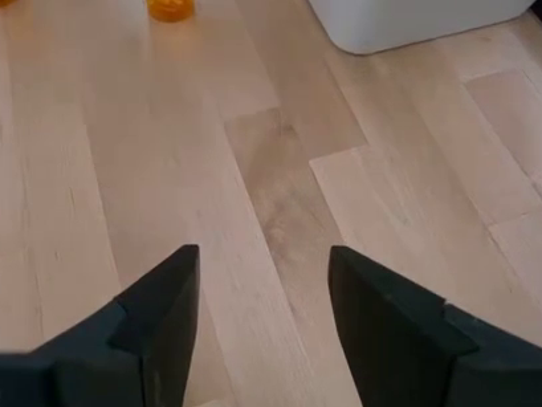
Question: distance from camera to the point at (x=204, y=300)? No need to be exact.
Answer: 10 inches

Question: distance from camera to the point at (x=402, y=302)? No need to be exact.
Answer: 3 inches

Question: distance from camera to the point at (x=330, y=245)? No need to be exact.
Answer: 11 inches

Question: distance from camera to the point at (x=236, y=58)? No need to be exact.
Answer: 13 inches

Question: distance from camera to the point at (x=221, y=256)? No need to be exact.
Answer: 10 inches

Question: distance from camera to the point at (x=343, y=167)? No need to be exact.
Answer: 12 inches

